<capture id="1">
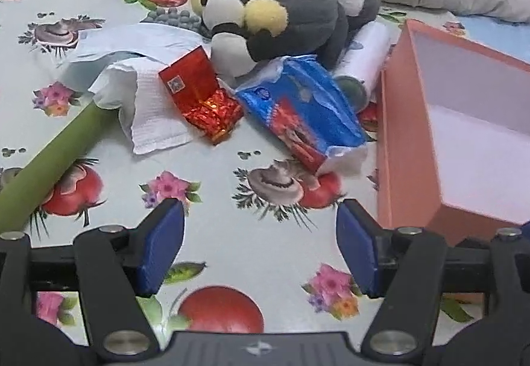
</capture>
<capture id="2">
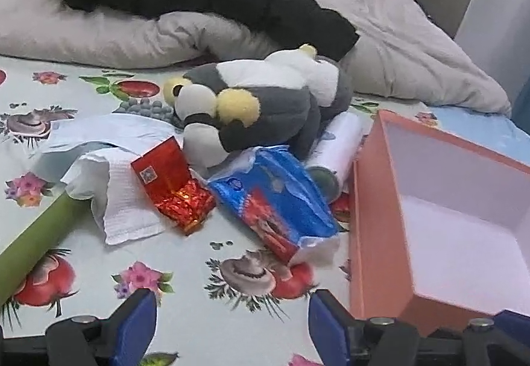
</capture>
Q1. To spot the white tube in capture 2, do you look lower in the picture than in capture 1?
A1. Yes.

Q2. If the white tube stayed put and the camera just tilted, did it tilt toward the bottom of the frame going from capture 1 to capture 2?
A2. No.

